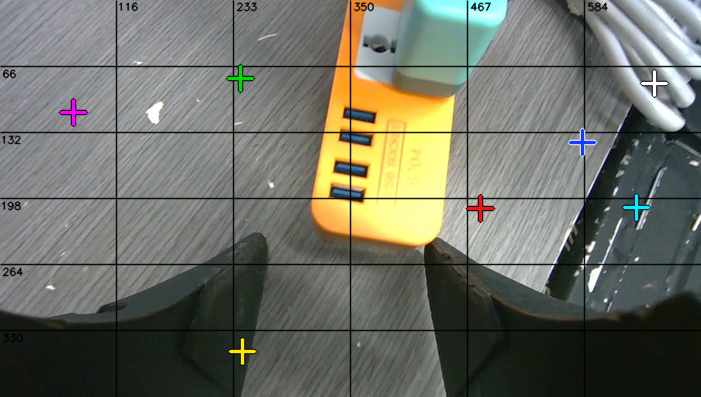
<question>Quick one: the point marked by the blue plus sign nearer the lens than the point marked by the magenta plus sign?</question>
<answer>no</answer>
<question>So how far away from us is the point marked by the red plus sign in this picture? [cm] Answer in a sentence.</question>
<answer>I'd estimate 16.6 centimeters.</answer>
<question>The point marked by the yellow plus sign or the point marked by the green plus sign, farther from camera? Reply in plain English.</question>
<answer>Looks like the point marked by the green plus sign.</answer>
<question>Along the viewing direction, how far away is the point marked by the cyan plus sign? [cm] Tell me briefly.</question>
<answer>Roughly 17.5 centimeters from the viewpoint.</answer>
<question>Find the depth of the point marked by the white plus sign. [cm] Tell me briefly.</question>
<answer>Roughly 16.7 centimeters from the viewpoint.</answer>
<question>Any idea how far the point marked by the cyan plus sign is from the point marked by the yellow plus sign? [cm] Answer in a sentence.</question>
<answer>The distance is about 19.2 centimeters.</answer>
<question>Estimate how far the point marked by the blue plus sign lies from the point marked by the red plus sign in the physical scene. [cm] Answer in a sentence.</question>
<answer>I'd say 6.8 centimeters.</answer>
